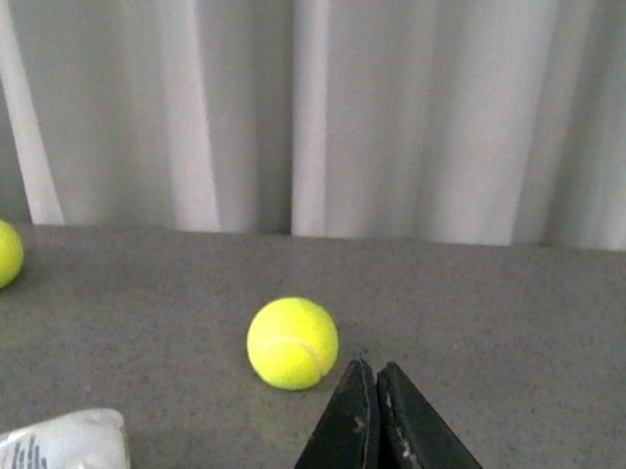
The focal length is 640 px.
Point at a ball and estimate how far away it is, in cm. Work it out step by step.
Location: (294, 336)
Endpoints: (292, 297), (292, 389)
Span in the image = 389 − 297 = 92 px
Real span ≈ 6.6 cm
Distance from the camera = focal length × real span / span in the image = 640 × 6.6 / 92 = 45.9 cm
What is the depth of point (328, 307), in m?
0.573
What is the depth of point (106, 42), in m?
0.610
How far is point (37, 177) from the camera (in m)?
0.654
